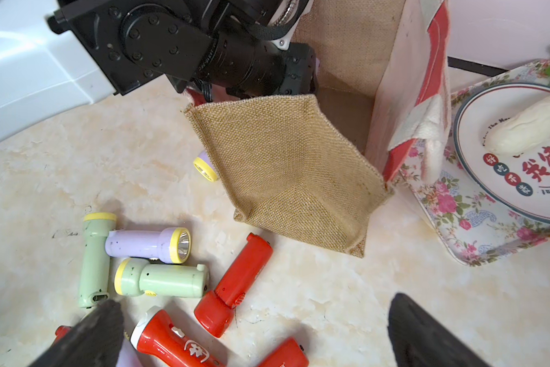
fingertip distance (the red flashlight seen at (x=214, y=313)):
27 centimetres
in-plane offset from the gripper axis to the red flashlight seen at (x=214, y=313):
left 5 centimetres; down 22 centimetres
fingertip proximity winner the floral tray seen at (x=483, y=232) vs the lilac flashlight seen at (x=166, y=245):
the lilac flashlight
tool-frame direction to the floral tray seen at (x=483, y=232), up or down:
down
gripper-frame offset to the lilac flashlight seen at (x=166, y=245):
left 12 centimetres; down 18 centimetres; forward 22 centimetres
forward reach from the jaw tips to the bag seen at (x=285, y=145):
16 centimetres
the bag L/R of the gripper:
right
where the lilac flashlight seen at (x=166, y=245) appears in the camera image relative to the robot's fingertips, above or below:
above
